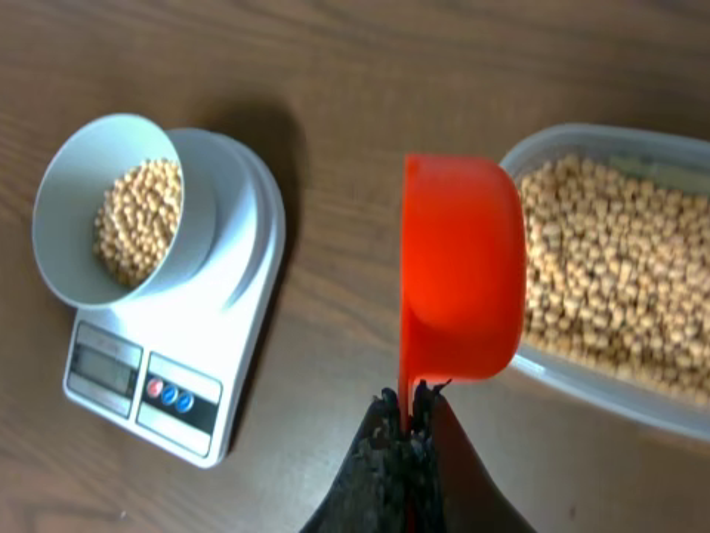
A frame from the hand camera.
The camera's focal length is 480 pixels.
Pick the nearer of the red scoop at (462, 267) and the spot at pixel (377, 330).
red scoop at (462, 267)
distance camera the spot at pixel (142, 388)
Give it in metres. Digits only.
0.356
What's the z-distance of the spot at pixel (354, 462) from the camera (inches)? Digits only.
2.9
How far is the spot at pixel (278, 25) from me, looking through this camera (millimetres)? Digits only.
376
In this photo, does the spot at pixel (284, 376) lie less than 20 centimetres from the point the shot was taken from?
nope
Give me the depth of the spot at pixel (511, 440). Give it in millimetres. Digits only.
273
